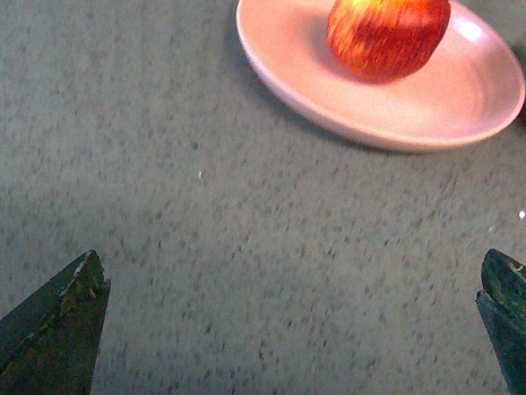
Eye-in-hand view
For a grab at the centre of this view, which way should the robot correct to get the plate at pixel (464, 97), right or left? Right
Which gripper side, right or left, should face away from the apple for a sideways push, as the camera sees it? Left
